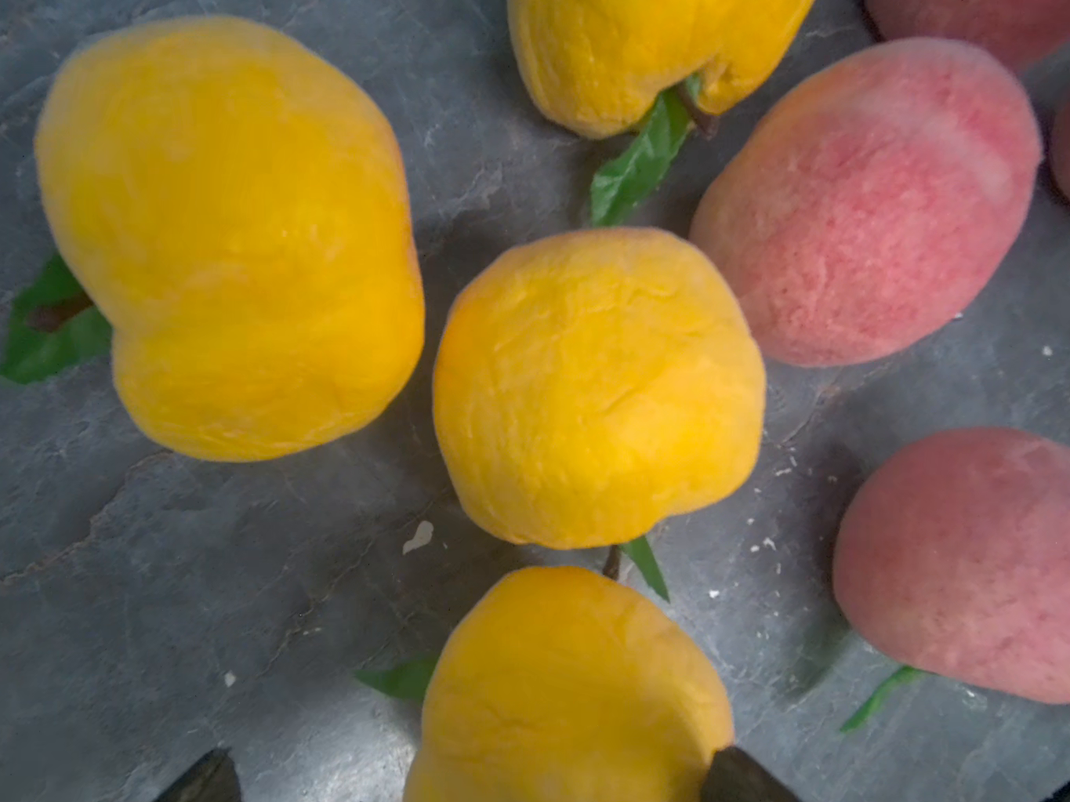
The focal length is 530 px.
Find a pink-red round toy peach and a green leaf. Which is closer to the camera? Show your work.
Pink-red round toy peach: pixel (1008, 561), depth ≈ 13.7 cm
Green leaf: pixel (872, 702), depth ≈ 18.8 cm
Compare the depths: 13.7 < 18.8
Closer: pink-red round toy peach
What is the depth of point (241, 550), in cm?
15.0
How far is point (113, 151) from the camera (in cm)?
7.9
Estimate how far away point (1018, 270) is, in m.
0.22
